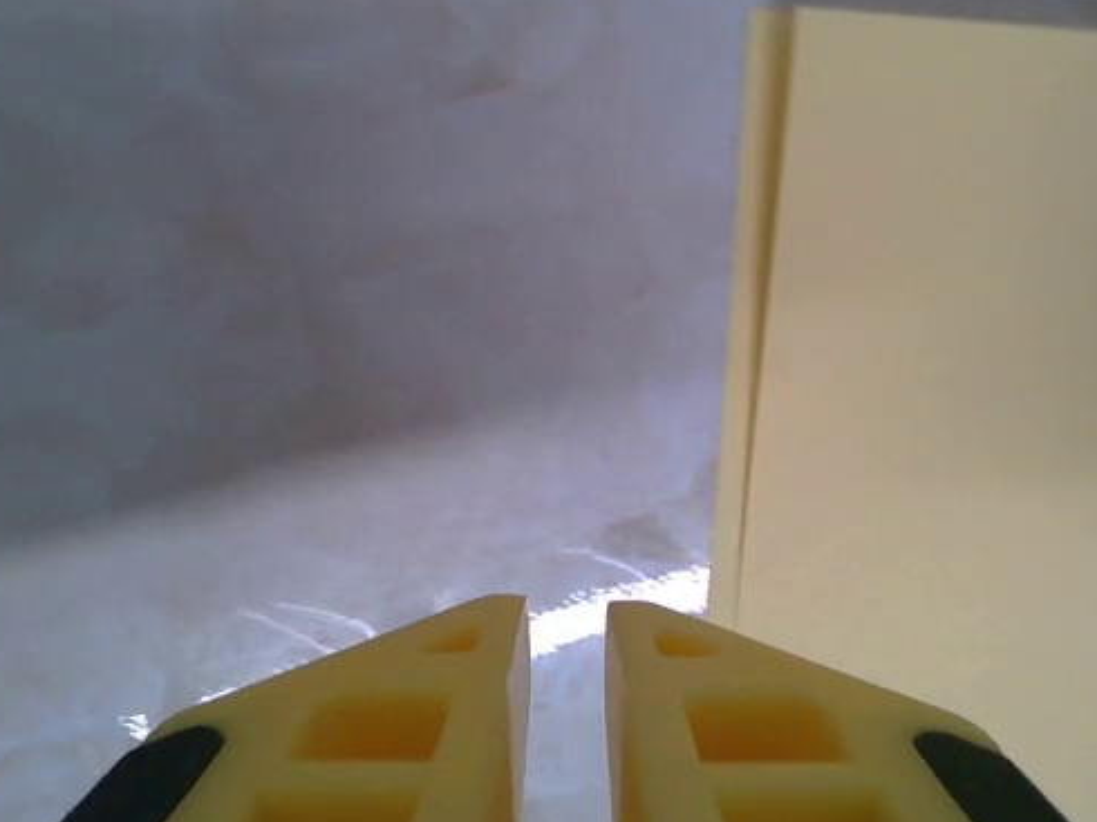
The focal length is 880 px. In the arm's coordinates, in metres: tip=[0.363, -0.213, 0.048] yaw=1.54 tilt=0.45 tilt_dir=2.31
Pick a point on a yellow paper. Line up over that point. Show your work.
Yellow paper: pixel (992, 231)
Going straight down, the gripper lands at: (493, 527)
Gap right in the picture ~ 0.083 m
Gap up in the picture ~ 0.041 m
Picture right, in the arm's axes = (cos(yaw), sin(yaw)) = (cos(1.54), sin(1.54)) = (0.031, 1.000)
Picture up, in the arm's axes = (-sin(yaw), cos(yaw)) = (-1.000, 0.031)
Move = gap right * picture right + gap up * picture up = 0.083 * (0.031, 1.000) + 0.041 * (-1.000, 0.031) = (-0.038, 0.084) m
Goal = tip + move = (0.363, -0.213) + (-0.038, 0.084) = (0.325, -0.129) m
Distance to move = sqrt((-0.038)**2 + 0.084**2) = 0.092 m
Lined up before moving (within 0.02 m)? 0.092 >= 0.02, so no
